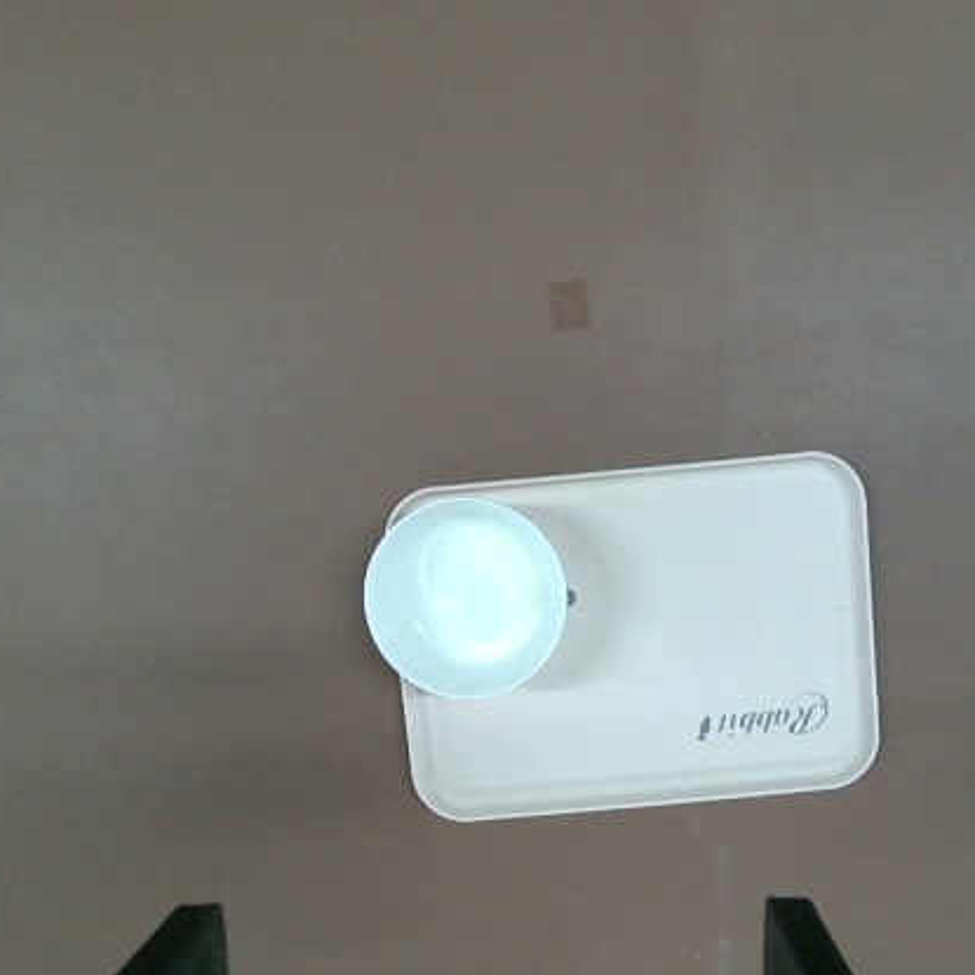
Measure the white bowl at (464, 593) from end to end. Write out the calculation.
Real size ~ 11.9 cm
Opposite edges: (365, 597), (565, 597)
Apparent size = 565 - 365 = 200 px
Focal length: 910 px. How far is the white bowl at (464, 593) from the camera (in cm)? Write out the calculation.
Depth = focal length * real size / apparent size = 910 * 11.9 / 200 = 54.1 cm
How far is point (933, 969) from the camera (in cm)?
61.4
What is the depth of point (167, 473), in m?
0.584
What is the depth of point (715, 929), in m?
0.612
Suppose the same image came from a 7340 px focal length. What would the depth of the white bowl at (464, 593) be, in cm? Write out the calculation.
Depth = focal length * real size / apparent size = 7340 * 11.9 / 200 = 436.7 cm
